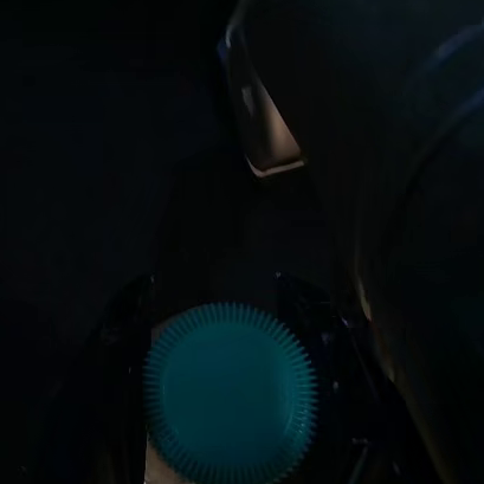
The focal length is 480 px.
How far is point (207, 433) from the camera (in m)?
0.08
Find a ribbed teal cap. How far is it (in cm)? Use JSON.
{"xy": [231, 398], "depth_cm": 7.9}
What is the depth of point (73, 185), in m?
0.58
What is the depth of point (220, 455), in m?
0.08
